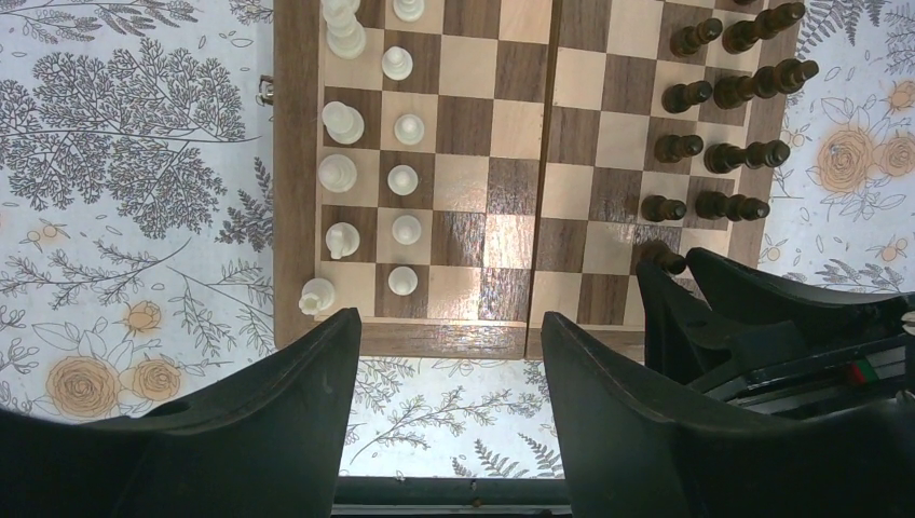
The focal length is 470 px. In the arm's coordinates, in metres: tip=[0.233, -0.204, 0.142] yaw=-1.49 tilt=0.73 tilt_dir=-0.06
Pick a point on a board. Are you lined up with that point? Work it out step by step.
Board: pixel (617, 65)
Spot straight below the gripper: (429, 268)
Gap right in the picture: about 0.104 m
Gap up in the picture: about 0.111 m
Picture right, in the arm's axes = (cos(yaw), sin(yaw)) = (cos(-1.49), sin(-1.49)) = (0.081, -0.997)
Picture up, in the arm's axes = (-sin(yaw), cos(yaw)) = (0.997, 0.081)
Move = gap right * picture right + gap up * picture up = 0.104 * (0.081, -0.997) + 0.111 * (0.997, 0.081) = (0.119, -0.095) m
New position = tip + move = (0.233, -0.204) + (0.119, -0.095) = (0.352, -0.299) m
Distance to move = sqrt(0.119^2 + (-0.095)^2) = 0.152 m
Lined up (within 0.02 m)? 0.152 >= 0.02, so no
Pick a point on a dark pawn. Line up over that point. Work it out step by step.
Dark pawn: pixel (694, 37)
Spot straight below the gripper: (429, 268)
Gap right in the picture: about 0.138 m
Gap up in the picture: about 0.122 m
Picture right, in the arm's axes = (cos(yaw), sin(yaw)) = (cos(-1.49), sin(-1.49)) = (0.081, -0.997)
Picture up, in the arm's axes = (-sin(yaw), cos(yaw)) = (0.997, 0.081)
Move = gap right * picture right + gap up * picture up = 0.138 * (0.081, -0.997) + 0.122 * (0.997, 0.081) = (0.133, -0.128) m
New position = tip + move = (0.233, -0.204) + (0.133, -0.128) = (0.366, -0.332) m
Distance to move = sqrt(0.133^2 + (-0.128)^2) = 0.185 m
Lined up to begin with (within 0.02 m)? 0.185 >= 0.02, so no
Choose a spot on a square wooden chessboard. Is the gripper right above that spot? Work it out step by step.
Square wooden chessboard: pixel (532, 189)
Spot straight below the gripper: (429, 268)
Gap right in the picture: about 0.058 m
Gap up in the picture: about 0.043 m
Picture right, in the arm's axes = (cos(yaw), sin(yaw)) = (cos(-1.49), sin(-1.49)) = (0.081, -0.997)
Picture up, in the arm's axes = (-sin(yaw), cos(yaw)) = (0.997, 0.081)
Move = gap right * picture right + gap up * picture up = 0.058 * (0.081, -0.997) + 0.043 * (0.997, 0.081) = (0.048, -0.054) m
New position = tip + move = (0.233, -0.204) + (0.048, -0.054) = (0.281, -0.258) m
Distance to move = sqrt(0.048^2 + (-0.054)^2) = 0.072 m
Lined up (within 0.02 m)? 0.072 >= 0.02, so no
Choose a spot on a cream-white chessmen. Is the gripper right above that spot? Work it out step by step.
Cream-white chessmen: pixel (341, 119)
Spot straight below the gripper: (429, 268)
Gap right in the picture: about -0.044 m
Gap up in the picture: about 0.078 m
Picture right, in the arm's axes = (cos(yaw), sin(yaw)) = (cos(-1.49), sin(-1.49)) = (0.081, -0.997)
Picture up, in the arm's axes = (-sin(yaw), cos(yaw)) = (0.997, 0.081)
Move = gap right * picture right + gap up * picture up = -0.044 * (0.081, -0.997) + 0.078 * (0.997, 0.081) = (0.074, 0.050) m
New position = tip + move = (0.233, -0.204) + (0.074, 0.050) = (0.307, -0.154) m
Distance to move = sqrt(0.074^2 + 0.050^2) = 0.089 m
Lined up (within 0.02 m)? 0.089 >= 0.02, so no
